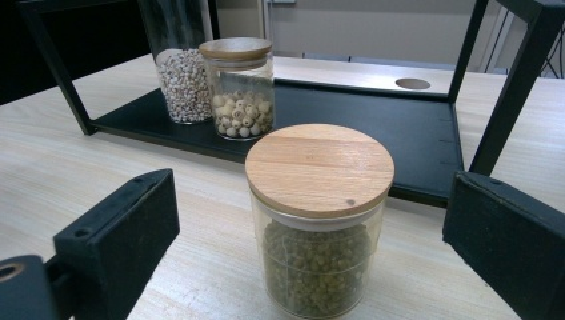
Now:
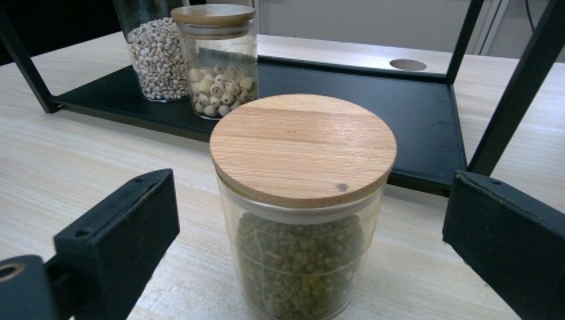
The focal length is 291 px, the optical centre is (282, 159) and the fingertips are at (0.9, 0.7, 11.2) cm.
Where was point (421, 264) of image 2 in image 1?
[423, 268]
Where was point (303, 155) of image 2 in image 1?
[319, 176]
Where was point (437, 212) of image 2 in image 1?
[438, 223]
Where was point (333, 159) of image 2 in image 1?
[344, 180]
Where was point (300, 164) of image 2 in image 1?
[317, 184]
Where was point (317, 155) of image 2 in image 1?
[331, 176]
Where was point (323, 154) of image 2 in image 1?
[335, 175]
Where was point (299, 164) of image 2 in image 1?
[316, 184]
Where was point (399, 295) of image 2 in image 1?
[403, 295]
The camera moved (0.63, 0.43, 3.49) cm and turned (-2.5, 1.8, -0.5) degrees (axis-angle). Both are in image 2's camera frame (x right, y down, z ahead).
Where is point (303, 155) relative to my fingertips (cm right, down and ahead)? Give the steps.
In image 1: (319, 176)
Lens distortion: small
Without the rotation = (319, 176) rotated by (2.5, -1.8, 0.5) degrees = (310, 164)
Shift in y = 164 − 155 = 9 px, too small to triangulate
Depth ≈ 12.5 cm
Right of the camera = (x − centre x) × depth / focal length = (303 − 282) × 12.5 / 291 = 0.9 cm
Down from the camera = (y − centre y) × depth / focal length = (155 − 159) × 12.5 / 291 = -0.2 cm
Offset = (right, down, depth) − fingertips = (0.9, -0.2, 12.5) − (0.9, 0.7, 11.2) = (0.0, -0.9, 1.3) cm
Would the fingertips close on that exact spot? maybe
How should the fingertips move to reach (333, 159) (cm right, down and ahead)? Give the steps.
In image 1: (344, 180)
Lens distortion: small
Without the rotation = (344, 180) rotated by (2.5, -1.8, 0.5) degrees = (334, 168)
Shift in y = 168 − 159 = 9 px, too small to triangulate
Depth ≈ 12.2 cm
Right of the camera = (x − centre x) × depth / focal length = (333 − 282) × 12.2 / 291 = 2.1 cm
Down from the camera = (y − centre y) × depth / focal length = (159 − 159) × 12.2 / 291 = 0.0 cm
Offset = (right, down, depth) − fingertips = (2.1, 0.0, 12.2) − (0.9, 0.7, 11.2) = (1.2, -0.7, 1.0) cm
Would the fingertips close on that exact spot? maybe
